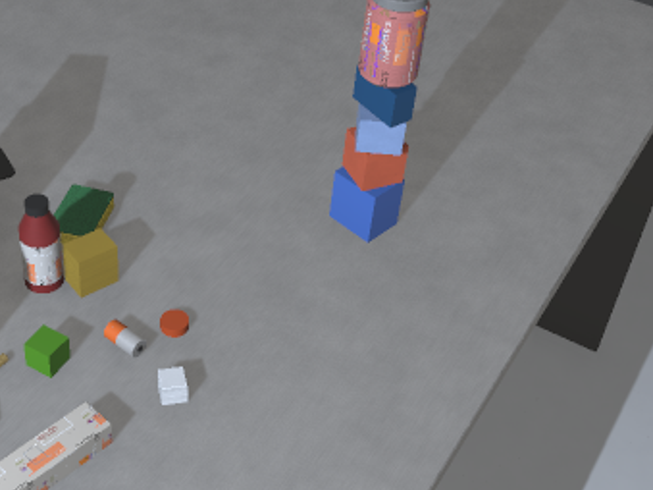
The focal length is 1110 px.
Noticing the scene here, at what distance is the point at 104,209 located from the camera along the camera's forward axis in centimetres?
151.4

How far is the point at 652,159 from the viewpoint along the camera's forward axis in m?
2.31

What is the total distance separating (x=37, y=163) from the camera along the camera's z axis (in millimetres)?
1615

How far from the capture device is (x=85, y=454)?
1229mm

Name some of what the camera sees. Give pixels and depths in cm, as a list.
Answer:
- bottle (41, 245): 136.7 cm

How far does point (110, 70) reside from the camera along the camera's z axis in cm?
180.8

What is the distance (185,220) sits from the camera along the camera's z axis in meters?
1.55

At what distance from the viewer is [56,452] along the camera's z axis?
1202mm
